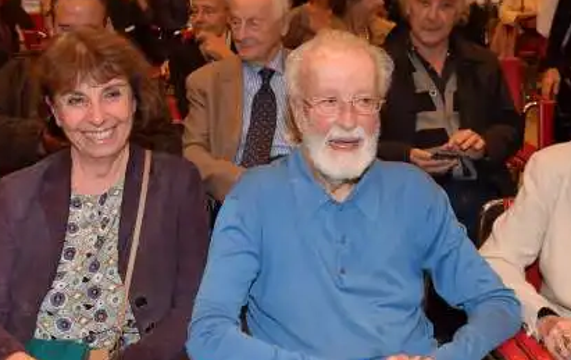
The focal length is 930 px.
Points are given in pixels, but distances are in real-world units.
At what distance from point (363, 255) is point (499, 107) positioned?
59.0 inches

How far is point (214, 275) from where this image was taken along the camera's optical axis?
2.05 m

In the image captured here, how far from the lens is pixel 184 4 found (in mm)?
7068

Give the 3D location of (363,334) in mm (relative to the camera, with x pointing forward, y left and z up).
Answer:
(2073, -172, -344)

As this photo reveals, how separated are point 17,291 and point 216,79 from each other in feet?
4.80

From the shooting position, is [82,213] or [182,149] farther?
[182,149]

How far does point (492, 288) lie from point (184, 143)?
1552mm

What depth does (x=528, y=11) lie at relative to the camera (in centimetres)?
888

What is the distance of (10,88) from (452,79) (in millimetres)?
1616

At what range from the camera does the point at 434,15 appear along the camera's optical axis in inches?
131

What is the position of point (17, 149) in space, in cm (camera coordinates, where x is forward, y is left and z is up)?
(320, 94, 11)

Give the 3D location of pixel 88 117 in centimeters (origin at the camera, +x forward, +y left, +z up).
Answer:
(214, 46, 15)

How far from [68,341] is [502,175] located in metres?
1.84

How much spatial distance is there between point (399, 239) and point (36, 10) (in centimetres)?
565

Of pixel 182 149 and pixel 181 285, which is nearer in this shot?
pixel 181 285

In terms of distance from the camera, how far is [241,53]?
11.4ft

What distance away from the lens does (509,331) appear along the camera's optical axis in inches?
81.8

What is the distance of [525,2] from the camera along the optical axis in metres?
8.95

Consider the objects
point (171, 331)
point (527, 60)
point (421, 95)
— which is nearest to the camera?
point (171, 331)

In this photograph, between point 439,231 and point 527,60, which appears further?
point 527,60

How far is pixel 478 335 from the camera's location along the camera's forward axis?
205cm

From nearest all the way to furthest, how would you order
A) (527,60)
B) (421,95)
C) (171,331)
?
(171,331) < (421,95) < (527,60)

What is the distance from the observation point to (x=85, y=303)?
2152 mm
